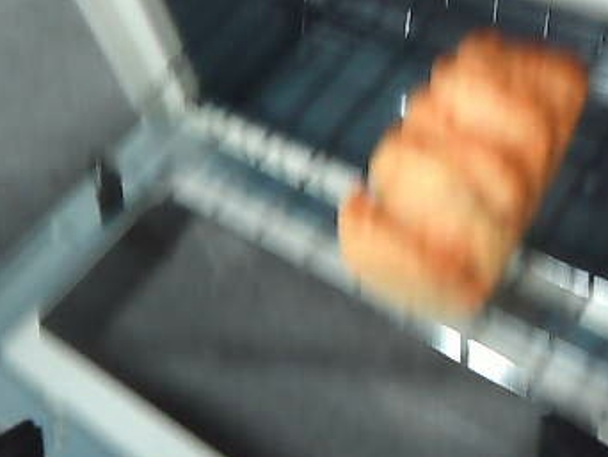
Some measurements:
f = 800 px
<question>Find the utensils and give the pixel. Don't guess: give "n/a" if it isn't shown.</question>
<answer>n/a</answer>
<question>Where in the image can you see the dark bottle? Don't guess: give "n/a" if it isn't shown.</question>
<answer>n/a</answer>
